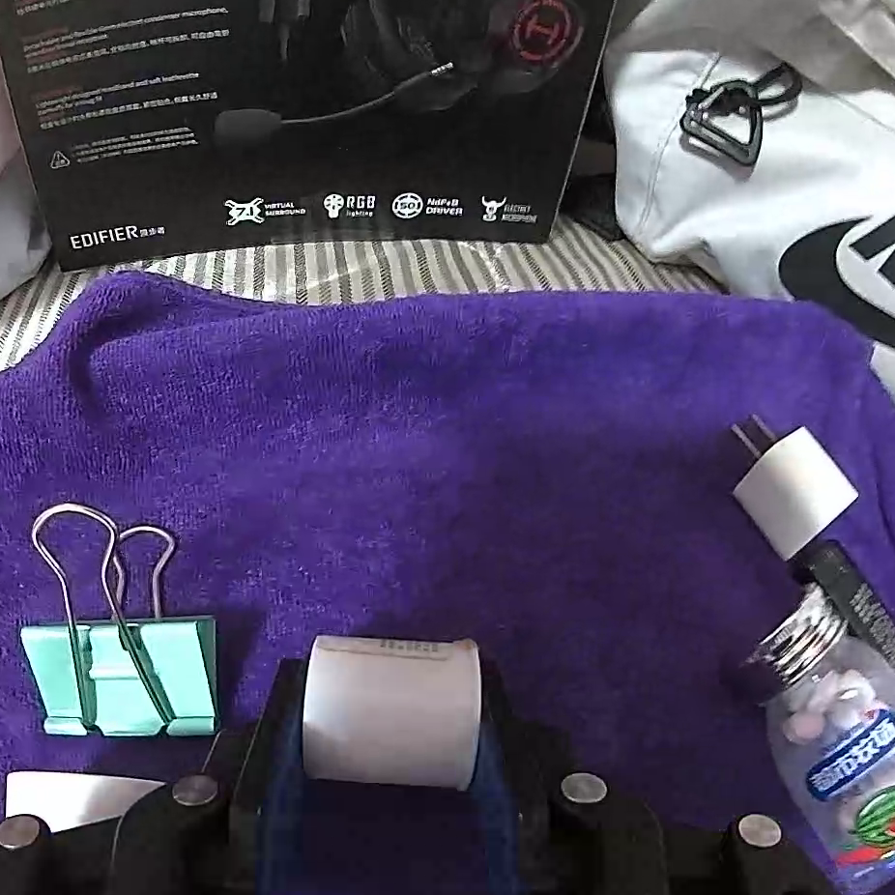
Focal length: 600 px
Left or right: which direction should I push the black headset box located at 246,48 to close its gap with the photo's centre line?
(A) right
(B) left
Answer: A
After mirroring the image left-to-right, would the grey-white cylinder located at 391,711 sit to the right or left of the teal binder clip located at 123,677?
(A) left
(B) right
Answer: A
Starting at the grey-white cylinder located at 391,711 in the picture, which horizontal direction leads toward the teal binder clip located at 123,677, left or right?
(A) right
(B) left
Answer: B
